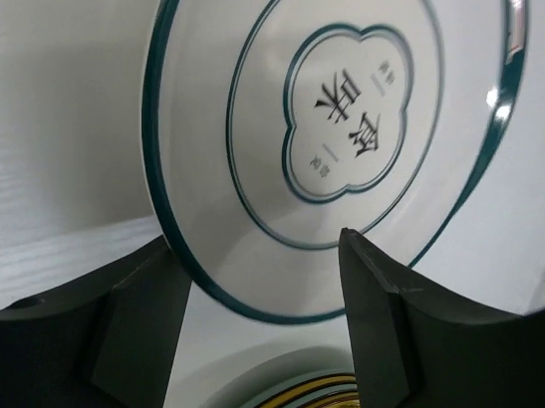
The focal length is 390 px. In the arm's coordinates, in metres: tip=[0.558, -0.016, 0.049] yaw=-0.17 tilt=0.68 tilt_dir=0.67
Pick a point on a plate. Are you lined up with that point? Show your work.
Plate: at (335, 97)
Where the gripper would land if lowered vertically: (249, 219)
Offset right in the image ≈ 0.039 m
Offset up in the image ≈ 0.047 m
Image right, in the arm's axes = (cos(yaw), sin(yaw)) = (cos(-0.17), sin(-0.17)) = (0.986, -0.169)
Image up, in the arm's axes = (-sin(yaw), cos(yaw)) = (0.169, 0.986)
Move = offset right * image right + offset up * image up = 0.039 * (0.986, -0.169) + 0.047 * (0.169, 0.986) = (0.046, 0.040) m
Target = tip + move = (0.558, -0.016) + (0.046, 0.040) = (0.604, 0.024) m
Length of the move = sqrt(0.046^2 + 0.040^2) = 0.061 m
Lined up (within 0.02 m)? 0.061 >= 0.02, so no
